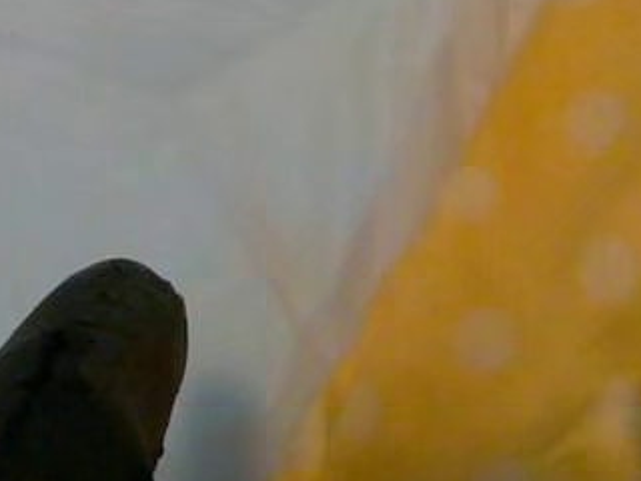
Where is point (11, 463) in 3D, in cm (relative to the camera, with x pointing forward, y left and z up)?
(6.6, 2.4, -1.8)

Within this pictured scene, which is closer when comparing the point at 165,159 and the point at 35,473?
the point at 35,473

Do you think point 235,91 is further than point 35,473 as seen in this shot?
Yes

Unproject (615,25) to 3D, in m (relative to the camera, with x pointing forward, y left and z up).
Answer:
(0.147, -0.055, 0.040)

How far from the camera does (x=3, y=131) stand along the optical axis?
0.146m

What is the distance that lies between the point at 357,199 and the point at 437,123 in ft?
0.070

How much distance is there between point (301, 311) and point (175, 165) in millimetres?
34

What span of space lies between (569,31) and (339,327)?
0.070 meters

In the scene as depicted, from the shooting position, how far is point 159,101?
0.148 metres

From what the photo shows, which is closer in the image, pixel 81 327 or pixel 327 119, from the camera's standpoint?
pixel 81 327

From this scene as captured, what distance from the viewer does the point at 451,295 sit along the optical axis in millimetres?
142

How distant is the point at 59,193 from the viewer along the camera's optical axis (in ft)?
0.476

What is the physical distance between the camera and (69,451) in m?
0.070

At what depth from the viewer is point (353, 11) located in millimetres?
152

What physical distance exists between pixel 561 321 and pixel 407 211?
34mm

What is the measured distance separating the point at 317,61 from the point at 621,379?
7.9 cm

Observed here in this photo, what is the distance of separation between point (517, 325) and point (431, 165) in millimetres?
33

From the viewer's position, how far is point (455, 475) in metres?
0.136

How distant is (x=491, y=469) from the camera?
0.442 ft

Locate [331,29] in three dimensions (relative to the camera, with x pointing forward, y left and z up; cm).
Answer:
(15.1, -0.2, 3.9)

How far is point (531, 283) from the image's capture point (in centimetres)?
14.0
